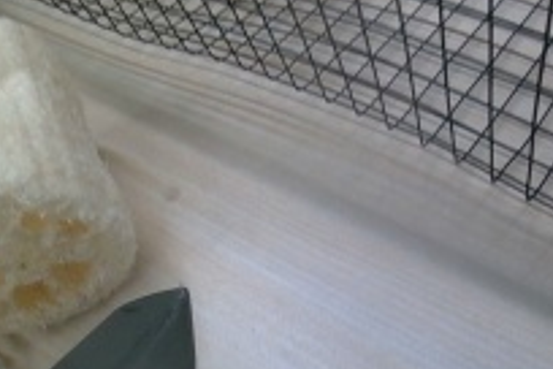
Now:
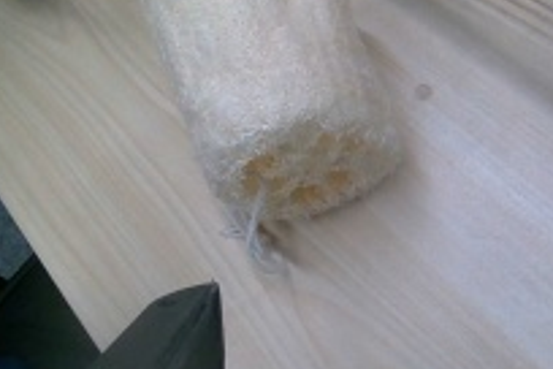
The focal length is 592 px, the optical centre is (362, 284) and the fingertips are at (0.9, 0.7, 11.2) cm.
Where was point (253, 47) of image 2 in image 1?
out of view
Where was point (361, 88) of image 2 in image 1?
[74, 169]
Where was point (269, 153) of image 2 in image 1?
out of view
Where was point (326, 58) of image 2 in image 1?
[27, 139]
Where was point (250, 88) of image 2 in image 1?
out of view
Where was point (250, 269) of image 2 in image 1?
out of view
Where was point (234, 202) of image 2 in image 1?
out of view
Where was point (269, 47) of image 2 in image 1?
out of view
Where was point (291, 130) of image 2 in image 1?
out of view
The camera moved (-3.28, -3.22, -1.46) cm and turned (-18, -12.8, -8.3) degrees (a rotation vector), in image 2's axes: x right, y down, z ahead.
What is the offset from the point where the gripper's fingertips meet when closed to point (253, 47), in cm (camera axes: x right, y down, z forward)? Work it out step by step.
Match in image 1: out of view, so can't triangulate
Estimated depth ≈ 15.5 cm
Right of the camera = (x - centre x) × depth / focal length = (253 - 362) × 15.5 / 592 = -2.9 cm
Down from the camera = (y - centre y) × depth / focal length = (47 - 284) × 15.5 / 592 = -6.2 cm
Offset = (right, down, depth) - fingertips = (-2.9, -6.2, 15.5) - (0.9, 0.7, 11.2) = (-3.8, -6.9, 4.3) cm
Would the fingertips close on that exact spot? no
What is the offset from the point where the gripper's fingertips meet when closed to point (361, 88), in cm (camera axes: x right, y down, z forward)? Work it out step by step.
Match in image 1: (74, 169)
Lens distortion: small
Without the rotation = (74, 169) rotated by (18, 12.8, 8.3) degrees = (233, -60)
Parallax in y = -60 - 88 = -148 px
Pixels from centre = -60 - 284 = -344 px
Depth = (focal length × move down - pixels from centre × move ahead) / parallax = (592 × (-3.22) - (-344) × (-1.46)) / (-148) = (-1906.24 - 502.24) / (-148) = -2408.48 / (-148) = 16.3 cm
Right of the camera = (x - centre x) × depth / focal length = (361 - 362) × 16.3 / 592 = 0.0 cm
Down from the camera = (y - centre y) × depth / focal length = (88 - 284) × 16.3 / 592 = -5.4 cm
Offset = (right, down, depth) - fingertips = (0.0, -5.4, 16.3) - (0.9, 0.7, 11.2) = (-0.9, -6.1, 5.1) cm
Would the fingertips close on that exact spot? no
